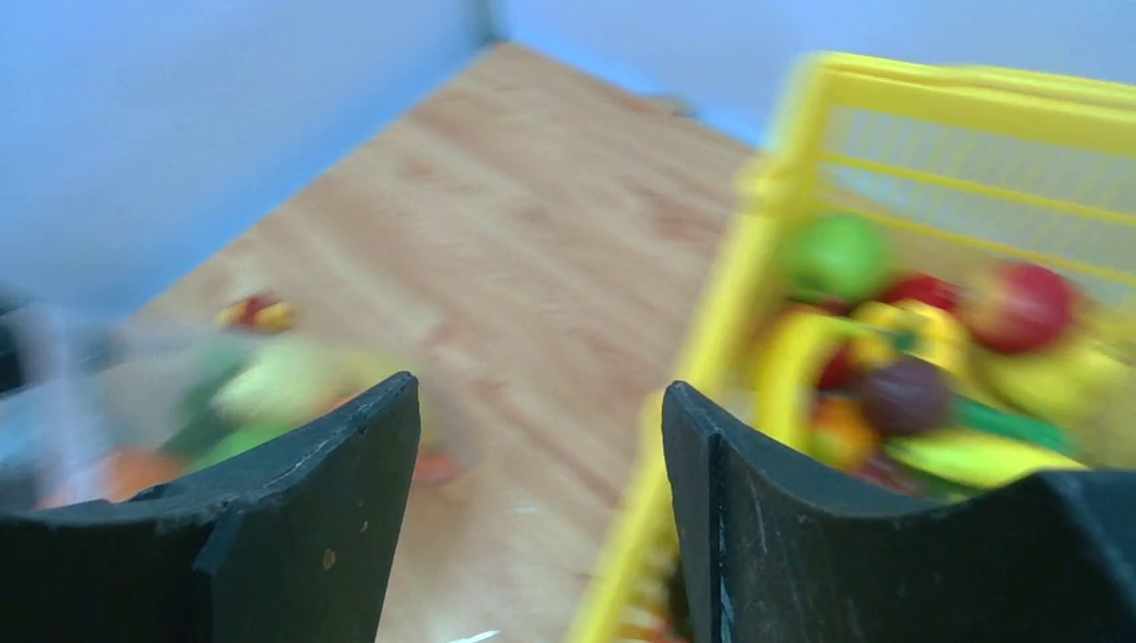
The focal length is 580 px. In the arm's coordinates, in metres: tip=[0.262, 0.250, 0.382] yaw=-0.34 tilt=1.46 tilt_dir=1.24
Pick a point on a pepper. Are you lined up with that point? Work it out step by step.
Pepper: at (920, 334)
Where the gripper would land if lowered straight down: (609, 595)
Offset right in the image ≈ 0.240 m
Offset up in the image ≈ 0.153 m
Image right, in the arm's axes = (cos(yaw), sin(yaw)) = (cos(-0.34), sin(-0.34)) = (0.943, -0.333)
Image up, in the arm's axes = (-sin(yaw), cos(yaw)) = (0.333, 0.943)
Move = offset right · image right + offset up · image up = 0.240 · (0.943, -0.333) + 0.153 · (0.333, 0.943) = (0.277, 0.064) m
New position = tip + move = (0.262, 0.250) + (0.277, 0.064) = (0.539, 0.314) m
Distance to move = √(0.277² + 0.064²) = 0.284 m
Lined up (within 0.02 m)? 0.284 ≥ 0.02, so no
